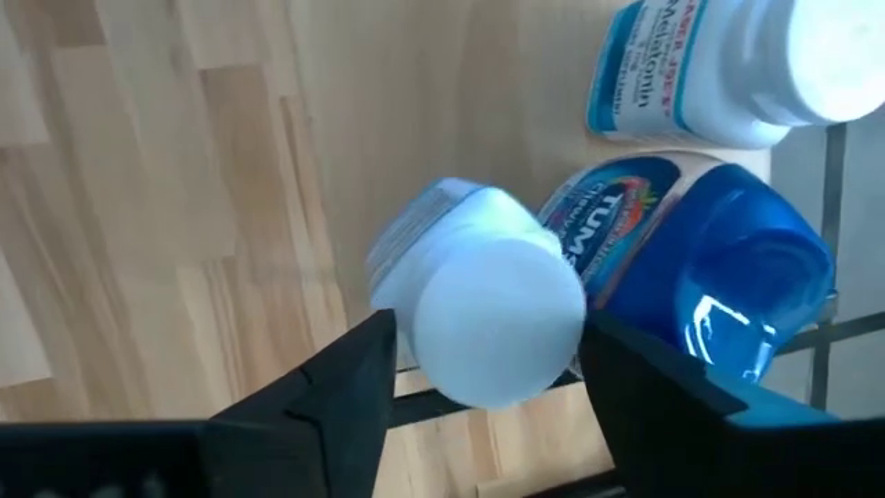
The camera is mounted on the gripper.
1. Which border of the frame, left or right, lies furthest from the white bottle at (723, 71)?
left
2. Suppose the teal label at (598, 213) gets nudged to the right in the picture; would it end up more centred?
no
3. Taking the gripper as zero, is the white bottle at (723, 71)'s sideways error toward the camera's left or right?
right
4. Plotting raw top-origin pixel (x, y) centers on a standard y-up chart, which point sits nearer the chart's bottom, the blue bottle at (696, 253) or the white bottle at (723, 71)?
the white bottle
5. If x were measured leftward from the right edge, which of the blue bottle at (696, 253) and the image centre would have the higher x, the object or the centre?
the centre
